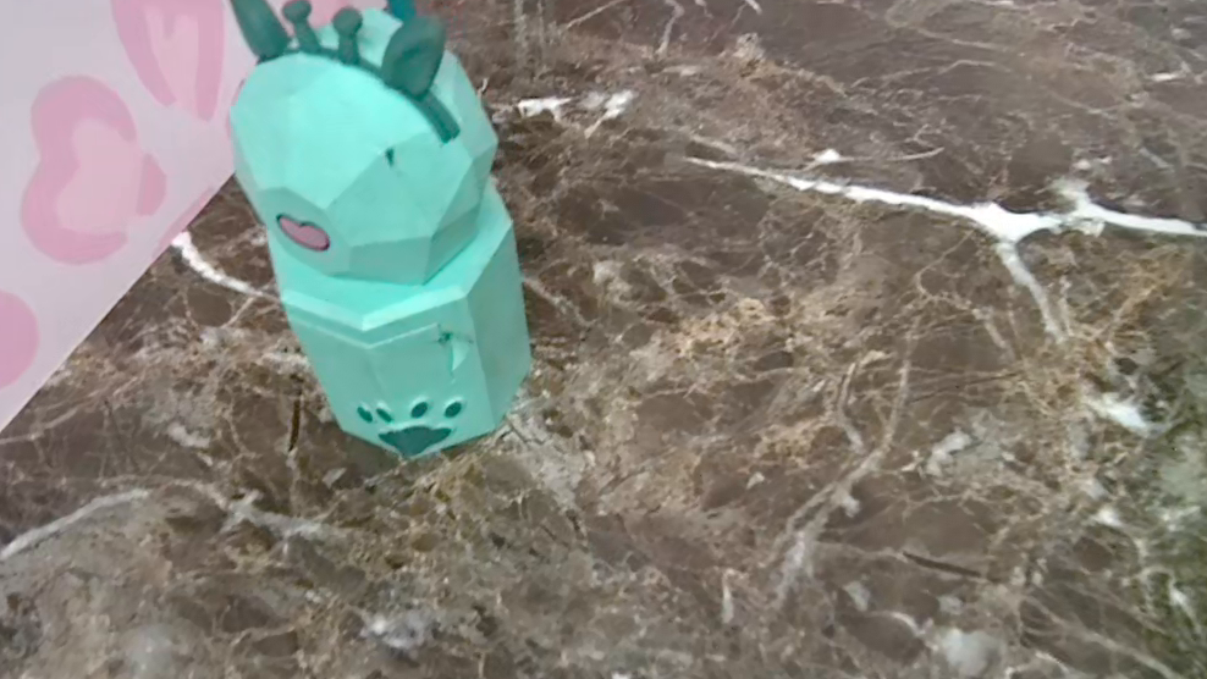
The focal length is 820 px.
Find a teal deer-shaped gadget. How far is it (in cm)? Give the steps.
Location: (361, 121)
Endpoints: (235, 100), (449, 53)
Apparent size = √((449 - 235)² + (100 - 53)²) = 219 px
True size ≈ 4.4 cm
Distance from the camera = focal length × true size / apparent size = 820 × 4.4 / 219 = 16.5 cm
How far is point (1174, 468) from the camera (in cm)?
20.6
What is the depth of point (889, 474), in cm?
21.4
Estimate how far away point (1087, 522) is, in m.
0.200
